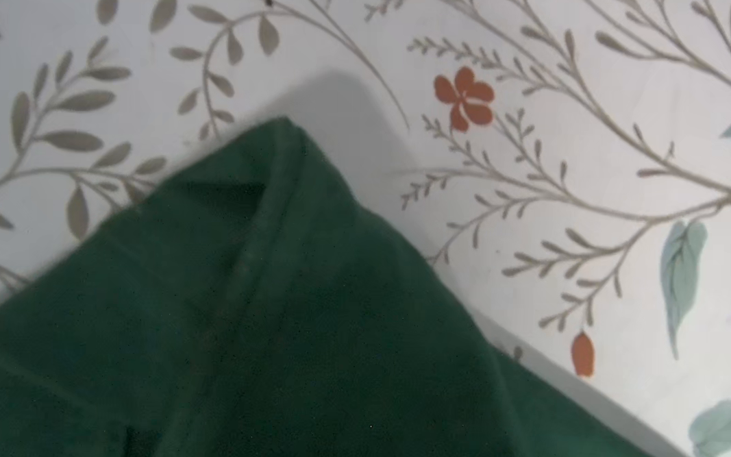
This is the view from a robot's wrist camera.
Which one's nearer, the spot at column 92, row 373 or the spot at column 614, row 40? It looks like the spot at column 92, row 373 is nearer.
From the camera, how far is the spot at column 484, row 156? I'd estimate 11.2 cm.
Give an estimate of the distance between the spot at column 614, row 40 and the spot at column 92, row 373. Best guess: 14.3 cm.
How far does the camera sit from the spot at column 190, row 3? That's 10.8 cm.
